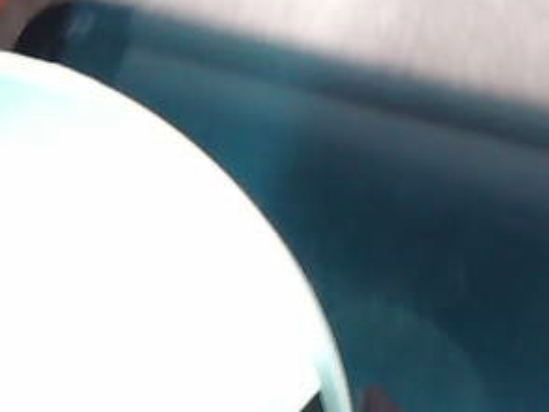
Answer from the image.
<question>How far is the bowl at pixel x=14, y=370 from me, looking through this camera?</question>
<answer>17.3 centimetres</answer>
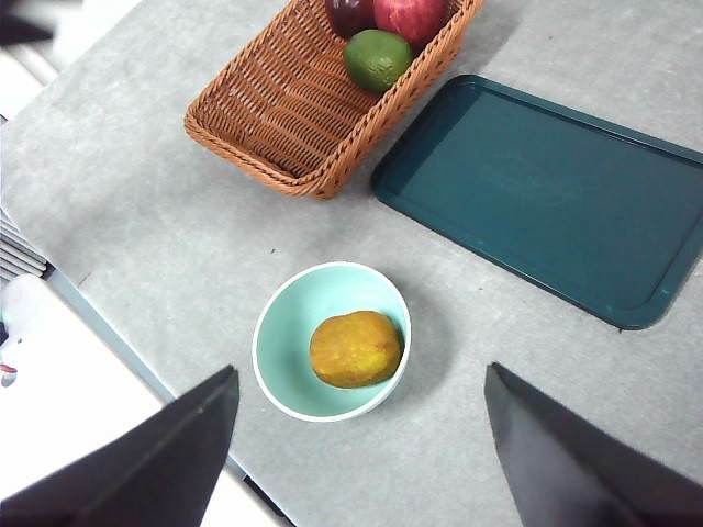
<question>How far is the flat dark tray at pixel x=549, y=197 from me, looking through this camera?</question>
<answer>41.8 centimetres</answer>
